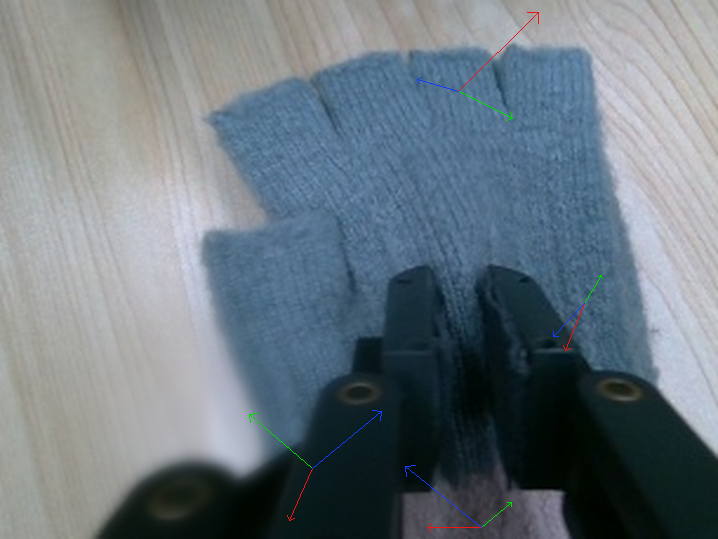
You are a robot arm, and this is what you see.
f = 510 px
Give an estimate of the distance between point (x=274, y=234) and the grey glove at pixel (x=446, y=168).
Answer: 4.3 cm
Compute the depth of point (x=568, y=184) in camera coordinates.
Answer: 12.3 cm
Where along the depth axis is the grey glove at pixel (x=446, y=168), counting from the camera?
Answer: 12.0 cm
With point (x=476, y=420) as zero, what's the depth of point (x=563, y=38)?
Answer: 3.9 cm
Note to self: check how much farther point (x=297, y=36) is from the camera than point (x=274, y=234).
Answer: 3.6 cm
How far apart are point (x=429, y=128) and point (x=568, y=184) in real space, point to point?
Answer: 3.7 cm
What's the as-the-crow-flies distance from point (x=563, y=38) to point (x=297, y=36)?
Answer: 7.9 cm
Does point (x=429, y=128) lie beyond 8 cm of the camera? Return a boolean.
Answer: true
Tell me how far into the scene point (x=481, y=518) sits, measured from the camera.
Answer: 11.0 cm
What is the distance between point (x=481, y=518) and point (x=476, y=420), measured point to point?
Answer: 2.2 cm
